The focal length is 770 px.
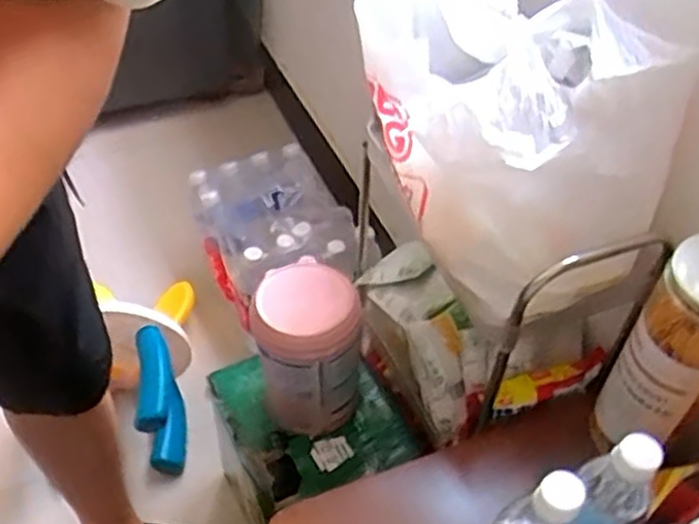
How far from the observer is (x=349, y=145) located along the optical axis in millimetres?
1529

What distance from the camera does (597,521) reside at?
56.3 centimetres

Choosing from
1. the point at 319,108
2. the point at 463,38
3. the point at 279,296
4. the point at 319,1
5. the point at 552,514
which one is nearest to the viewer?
the point at 552,514

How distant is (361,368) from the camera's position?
102.4 centimetres

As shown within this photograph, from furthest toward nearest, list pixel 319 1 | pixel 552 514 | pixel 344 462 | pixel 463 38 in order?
pixel 319 1
pixel 344 462
pixel 463 38
pixel 552 514

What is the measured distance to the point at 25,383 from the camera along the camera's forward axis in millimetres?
740

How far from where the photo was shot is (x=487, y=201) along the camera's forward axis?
0.692 metres

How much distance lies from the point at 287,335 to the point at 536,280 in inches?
11.34

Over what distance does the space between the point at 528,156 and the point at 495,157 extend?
2.8 cm

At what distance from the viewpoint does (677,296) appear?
62.1cm

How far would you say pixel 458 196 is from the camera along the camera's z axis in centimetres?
69.2

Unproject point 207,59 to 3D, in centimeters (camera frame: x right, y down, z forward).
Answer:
(-32.9, -45.7, 189.2)

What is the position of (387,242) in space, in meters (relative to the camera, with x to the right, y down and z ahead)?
(0.068, -0.029, 1.382)

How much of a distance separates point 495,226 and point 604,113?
126 mm

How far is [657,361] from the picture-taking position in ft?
2.171

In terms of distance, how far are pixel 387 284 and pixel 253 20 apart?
1051 millimetres

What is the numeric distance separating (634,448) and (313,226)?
2.802 feet

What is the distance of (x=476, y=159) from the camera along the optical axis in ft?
2.235

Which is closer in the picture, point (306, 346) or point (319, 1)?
point (306, 346)

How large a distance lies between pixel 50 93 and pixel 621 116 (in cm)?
48.2

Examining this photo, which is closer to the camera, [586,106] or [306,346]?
[586,106]

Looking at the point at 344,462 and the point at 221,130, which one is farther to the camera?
the point at 221,130

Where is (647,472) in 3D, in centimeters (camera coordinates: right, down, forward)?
(20.7, 14.6, 51.5)
